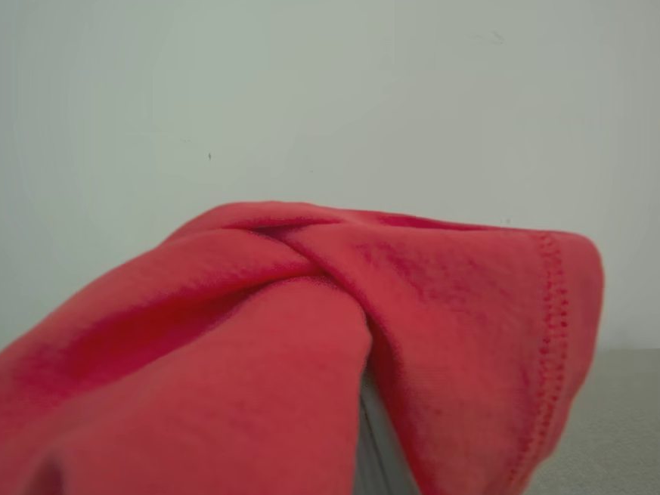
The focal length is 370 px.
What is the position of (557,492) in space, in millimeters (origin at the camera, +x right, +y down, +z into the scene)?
(206, 221, 319)

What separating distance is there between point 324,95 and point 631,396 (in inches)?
23.24

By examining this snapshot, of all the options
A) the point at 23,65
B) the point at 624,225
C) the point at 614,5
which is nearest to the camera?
the point at 23,65

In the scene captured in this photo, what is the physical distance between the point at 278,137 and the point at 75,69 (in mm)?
289

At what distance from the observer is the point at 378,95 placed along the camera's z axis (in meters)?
0.583

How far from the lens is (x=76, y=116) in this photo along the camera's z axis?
20.51 inches

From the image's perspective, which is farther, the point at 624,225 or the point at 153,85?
the point at 624,225

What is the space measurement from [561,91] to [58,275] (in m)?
0.856

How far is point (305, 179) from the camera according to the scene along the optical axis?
60.2 cm

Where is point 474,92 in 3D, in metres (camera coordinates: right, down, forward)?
(0.223, -0.240, 0.600)

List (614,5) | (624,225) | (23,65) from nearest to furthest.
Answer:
(23,65) → (614,5) → (624,225)

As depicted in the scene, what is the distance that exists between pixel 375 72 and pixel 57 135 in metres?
0.469

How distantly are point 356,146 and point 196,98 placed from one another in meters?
0.246

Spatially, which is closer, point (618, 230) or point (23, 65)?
point (23, 65)

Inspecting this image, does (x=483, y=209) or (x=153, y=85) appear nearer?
(x=153, y=85)

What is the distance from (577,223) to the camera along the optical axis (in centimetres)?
68.8

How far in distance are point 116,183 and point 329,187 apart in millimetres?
325

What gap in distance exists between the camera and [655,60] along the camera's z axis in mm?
622

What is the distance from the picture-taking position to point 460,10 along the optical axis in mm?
564

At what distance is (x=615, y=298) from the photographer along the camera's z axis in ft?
2.492

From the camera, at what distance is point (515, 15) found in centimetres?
57.5

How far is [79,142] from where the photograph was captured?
0.530 meters

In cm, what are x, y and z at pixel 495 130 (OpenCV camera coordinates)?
(26.7, -18.9, 62.3)
